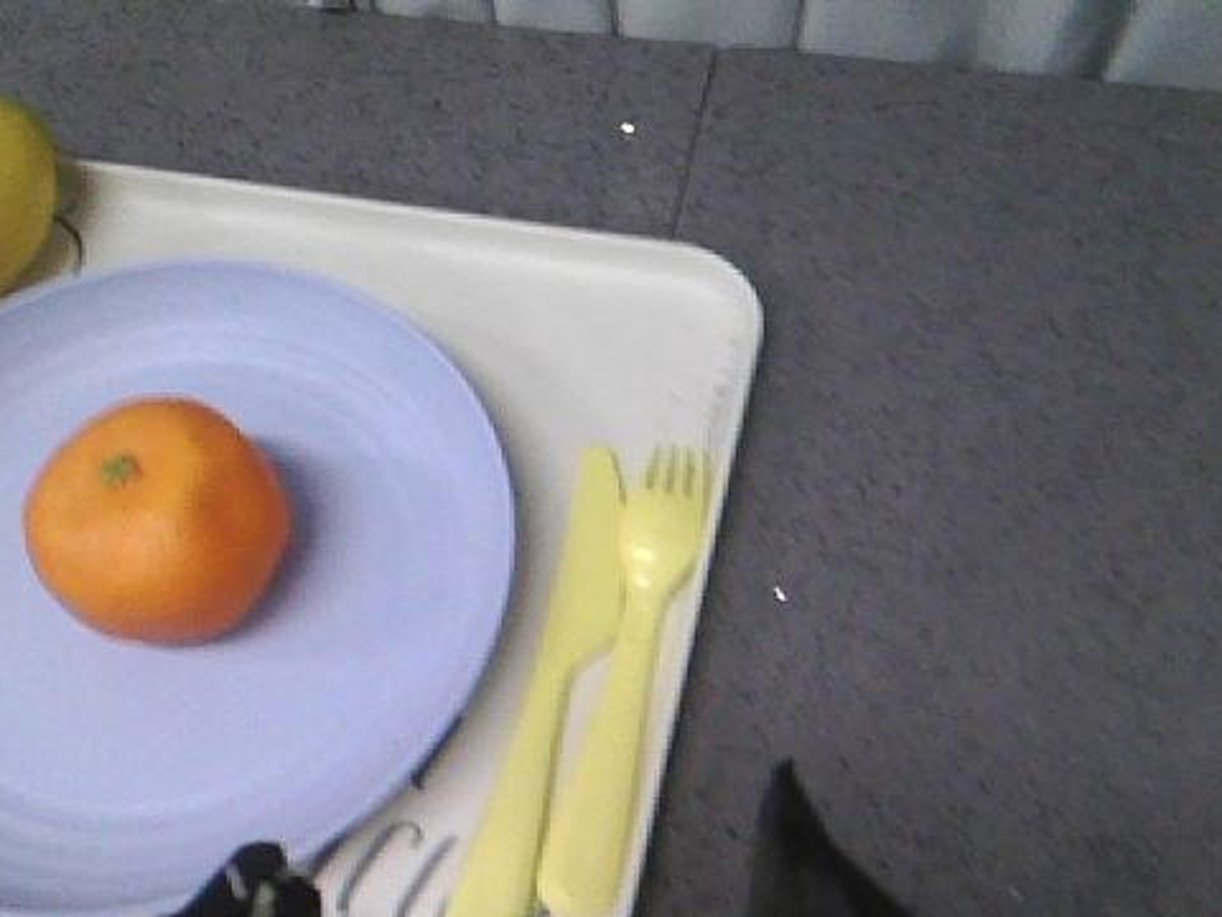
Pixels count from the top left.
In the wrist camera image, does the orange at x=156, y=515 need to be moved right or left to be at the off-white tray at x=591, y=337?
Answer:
right
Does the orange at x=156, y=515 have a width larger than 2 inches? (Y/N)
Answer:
Y.
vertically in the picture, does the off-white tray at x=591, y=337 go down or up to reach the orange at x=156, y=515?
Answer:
down
